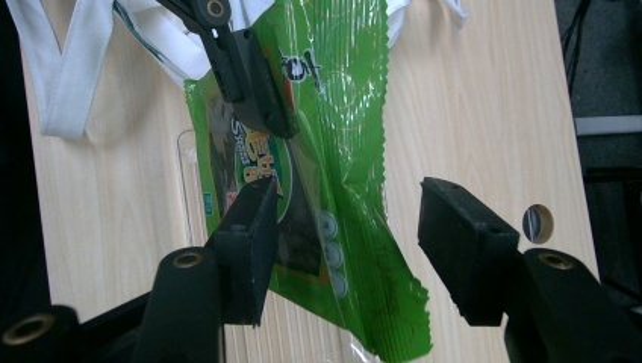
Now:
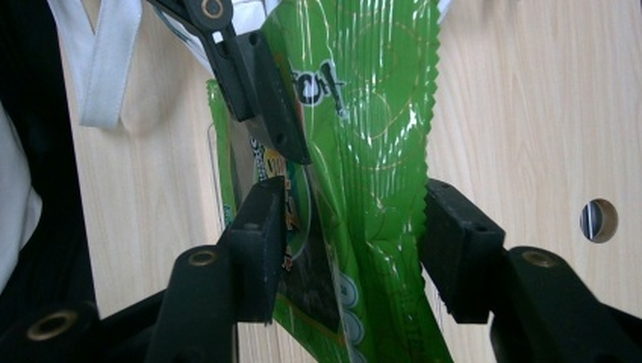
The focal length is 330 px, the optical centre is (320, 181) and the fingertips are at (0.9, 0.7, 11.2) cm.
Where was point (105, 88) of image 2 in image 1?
[71, 98]
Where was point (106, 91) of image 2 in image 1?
[73, 101]
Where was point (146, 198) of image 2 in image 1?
[110, 210]
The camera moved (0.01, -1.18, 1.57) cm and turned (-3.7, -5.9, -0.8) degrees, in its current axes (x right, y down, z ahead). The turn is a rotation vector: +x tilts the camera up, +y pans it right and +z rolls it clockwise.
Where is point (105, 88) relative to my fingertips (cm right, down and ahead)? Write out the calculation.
In image 1: (71, 98)
Lens distortion: small
Without the rotation = (71, 98) rotated by (3.7, 5.9, 0.8) degrees = (118, 78)
Parallax in x = 118 - 105 = 13 px
Pixels from centre = 118 - 320 = -202 px
Depth = (focal length × move right - pixels from centre × move ahead) / parallax = (330 × 0.01 - (-202) × 1.57) / 13 = (3.3 - (-317.14)) / 13 = 320.44 / 13 = 24.6 cm
Right of the camera ≈ -16.2 cm
Down from the camera ≈ -7.0 cm
From the fingertips = (right, down, depth) - fingertips = (-16.2, -7.0, 24.6) - (0.9, 0.7, 11.2) = (-17.1, -7.7, 13.4) cm
Between the fingers? no
